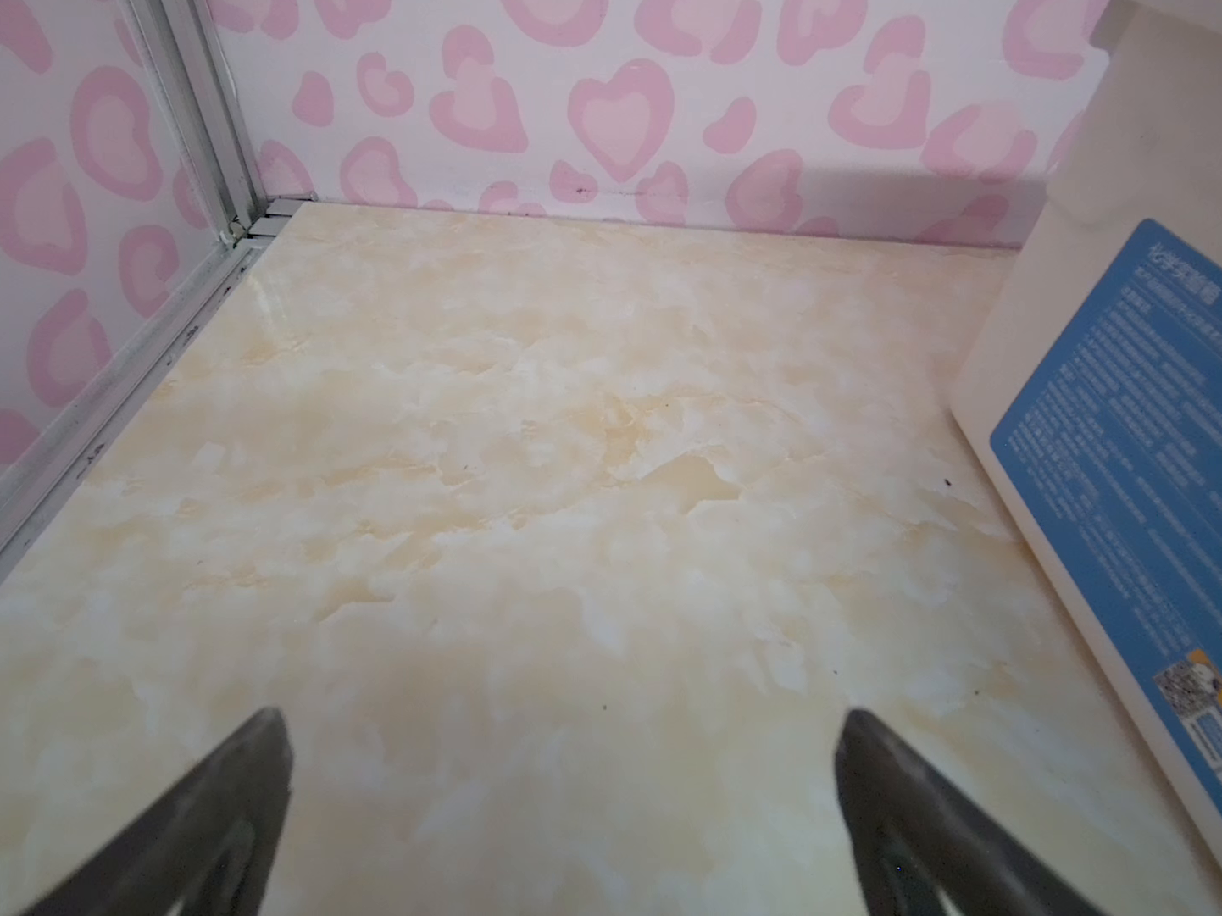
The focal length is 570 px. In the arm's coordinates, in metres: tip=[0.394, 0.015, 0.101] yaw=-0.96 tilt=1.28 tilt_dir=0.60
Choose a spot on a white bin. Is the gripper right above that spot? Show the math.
White bin: at (1174, 397)
Where the gripper would land: (541, 873)
Offset right in the picture ≈ 0.188 m
Offset up in the picture ≈ 0.093 m
Picture right, in the arm's axes = (cos(yaw), sin(yaw)) = (cos(-0.96), sin(-0.96)) = (0.574, -0.819)
Picture up, in the arm's axes = (-sin(yaw), cos(yaw)) = (0.819, 0.574)
Move = offset right * picture right + offset up * picture up = 0.188 * (0.574, -0.819) + 0.093 * (0.819, 0.574) = (0.184, -0.101) m
Target = tip + move = (0.394, 0.015) + (0.184, -0.101) = (0.578, -0.086) m
Distance to move = sqrt(0.184^2 + (-0.101)^2) = 0.210 m
Lined up (within 0.02 m)? 0.210 >= 0.02, so no
